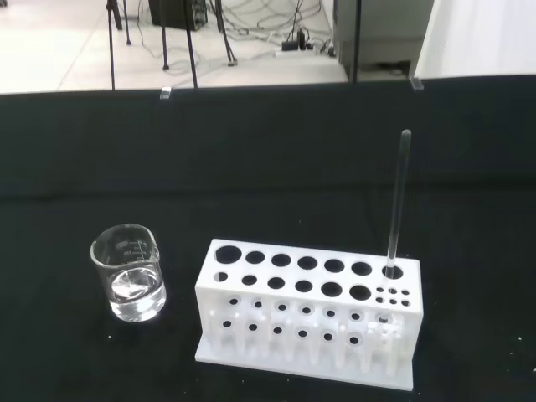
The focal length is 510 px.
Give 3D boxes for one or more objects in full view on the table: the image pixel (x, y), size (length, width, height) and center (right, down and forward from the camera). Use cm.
- glass beaker: [126, 257], [6.8, 6.6, 9.1], [-15.7, 8.6, 59.5] cm

